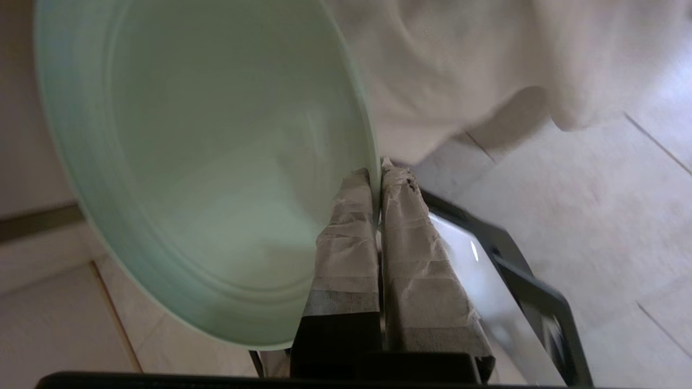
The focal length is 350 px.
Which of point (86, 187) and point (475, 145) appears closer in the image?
point (86, 187)

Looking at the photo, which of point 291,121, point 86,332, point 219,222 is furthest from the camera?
point 86,332

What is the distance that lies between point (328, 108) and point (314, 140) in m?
0.020

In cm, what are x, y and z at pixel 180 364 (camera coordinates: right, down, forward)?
(-62.8, 64.2, 130.7)

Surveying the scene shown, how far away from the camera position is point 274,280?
20.4 centimetres

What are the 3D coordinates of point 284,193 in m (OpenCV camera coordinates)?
(-0.035, -0.001, 0.194)

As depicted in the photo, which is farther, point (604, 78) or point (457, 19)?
point (604, 78)

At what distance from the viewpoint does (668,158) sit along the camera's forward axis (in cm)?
52.1

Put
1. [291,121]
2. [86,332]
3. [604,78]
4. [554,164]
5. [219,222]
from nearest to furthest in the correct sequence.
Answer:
[291,121] → [219,222] → [604,78] → [554,164] → [86,332]

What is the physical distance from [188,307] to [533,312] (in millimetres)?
425

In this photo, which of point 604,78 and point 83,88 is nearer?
point 83,88

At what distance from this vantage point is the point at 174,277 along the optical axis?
0.209m

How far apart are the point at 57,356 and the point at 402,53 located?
1.726m

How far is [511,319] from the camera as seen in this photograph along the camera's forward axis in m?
0.454

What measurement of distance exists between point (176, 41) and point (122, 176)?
0.088 meters

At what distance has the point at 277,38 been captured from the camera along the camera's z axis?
15.6 cm

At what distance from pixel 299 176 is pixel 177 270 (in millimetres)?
99

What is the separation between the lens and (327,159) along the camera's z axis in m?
0.172

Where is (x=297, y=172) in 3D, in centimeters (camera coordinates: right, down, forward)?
(-2.6, -1.2, 18.6)

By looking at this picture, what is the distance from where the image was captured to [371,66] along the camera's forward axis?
226mm

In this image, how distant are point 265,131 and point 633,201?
2.074 feet

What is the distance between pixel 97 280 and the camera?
1.475m

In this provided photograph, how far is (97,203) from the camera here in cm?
20.2
